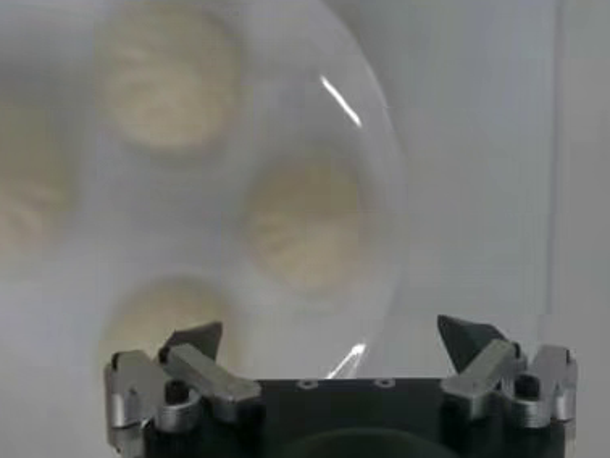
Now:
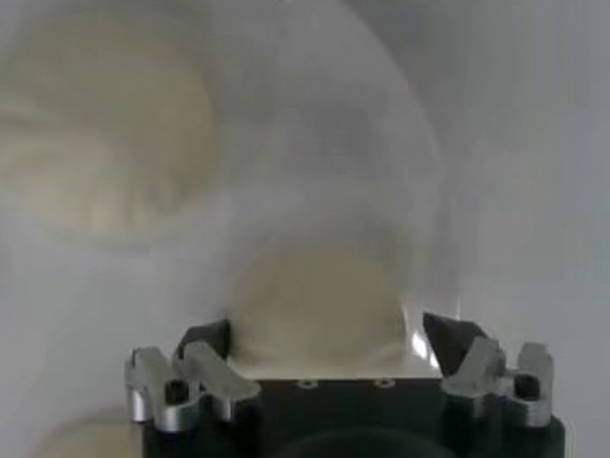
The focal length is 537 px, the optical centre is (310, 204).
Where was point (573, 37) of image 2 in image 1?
[463, 32]
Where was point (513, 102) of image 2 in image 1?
[428, 74]
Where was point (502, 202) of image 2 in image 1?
[425, 142]
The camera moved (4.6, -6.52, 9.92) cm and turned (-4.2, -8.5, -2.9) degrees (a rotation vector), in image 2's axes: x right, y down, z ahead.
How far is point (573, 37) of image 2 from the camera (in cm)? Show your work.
In image 1: (463, 32)
Lens distortion: small
Corrected for the turn = (463, 32) rotated by (4.2, 8.5, 2.9) degrees = (570, -13)
Parallax in y = -13 − 37 = -50 px
Pixels from centre = -13 − 204 = -217 px
Depth = (focal length × move down − pixels from centre × move ahead) ÷ parallax = (537 × (-6.52) − (-217) × 9.92) ÷ (-50) = (-3501.24 − (-2152.64)) ÷ (-50) = -1348.6 ÷ (-50) = 27.0 cm
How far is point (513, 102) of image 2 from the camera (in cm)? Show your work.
In image 1: (428, 74)
Lens distortion: small
Corrected for the turn = (428, 74) rotated by (4.2, 8.5, 2.9) degrees = (527, 33)
Parallax in y = 33 − 102 = -69 px
Pixels from centre = 33 − 204 = -171 px
Depth = (focal length × move down − pixels from centre × move ahead) ÷ parallax = (537 × (-6.52) − (-171) × 9.92) ÷ (-69) = (-3501.24 − (-1696.32)) ÷ (-69) = -1804.92 ÷ (-69) = 26.2 cm
